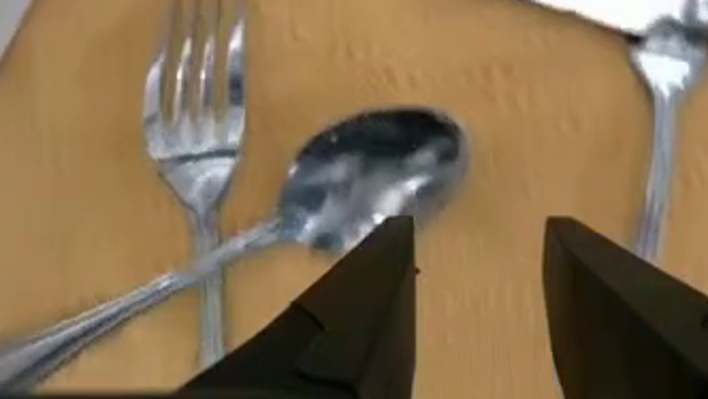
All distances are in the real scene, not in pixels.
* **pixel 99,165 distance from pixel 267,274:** 62 mm.
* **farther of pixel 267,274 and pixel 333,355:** Pixel 267,274.
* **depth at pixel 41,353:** 218 mm.
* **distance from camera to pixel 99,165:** 219 mm.
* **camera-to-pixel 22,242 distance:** 221 mm.
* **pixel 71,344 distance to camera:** 217 mm.
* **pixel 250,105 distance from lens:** 214 mm.
